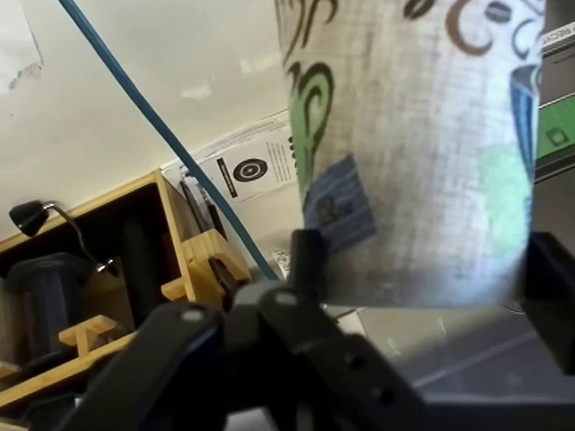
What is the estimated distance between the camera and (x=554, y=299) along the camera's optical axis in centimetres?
14.1

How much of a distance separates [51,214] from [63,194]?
3.2 cm

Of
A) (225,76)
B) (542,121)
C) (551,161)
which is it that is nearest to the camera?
(542,121)

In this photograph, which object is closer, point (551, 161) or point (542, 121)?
point (542, 121)

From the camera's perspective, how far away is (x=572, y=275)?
0.136m

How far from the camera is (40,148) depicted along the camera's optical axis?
62.1 centimetres

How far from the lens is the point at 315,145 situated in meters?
0.155

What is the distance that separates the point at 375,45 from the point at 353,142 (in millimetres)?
24

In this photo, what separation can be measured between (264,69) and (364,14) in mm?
501

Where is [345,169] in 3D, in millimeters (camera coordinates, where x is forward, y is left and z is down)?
(149, -15, -12)

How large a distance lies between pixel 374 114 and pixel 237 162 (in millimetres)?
585

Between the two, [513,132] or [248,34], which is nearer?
[513,132]

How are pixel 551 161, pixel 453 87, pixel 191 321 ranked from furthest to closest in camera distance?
pixel 551 161 → pixel 453 87 → pixel 191 321

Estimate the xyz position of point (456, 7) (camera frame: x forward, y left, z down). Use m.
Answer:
(0.137, -0.040, -0.049)

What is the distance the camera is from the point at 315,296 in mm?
130

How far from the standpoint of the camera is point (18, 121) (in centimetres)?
58.4

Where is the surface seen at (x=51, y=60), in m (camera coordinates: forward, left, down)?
(0.542, 0.212, -0.140)

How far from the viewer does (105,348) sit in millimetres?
608

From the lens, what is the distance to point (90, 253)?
74.8 cm

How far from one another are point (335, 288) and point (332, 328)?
0.138ft

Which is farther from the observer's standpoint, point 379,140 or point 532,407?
point 379,140

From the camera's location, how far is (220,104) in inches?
25.63

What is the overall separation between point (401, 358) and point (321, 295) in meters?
0.536
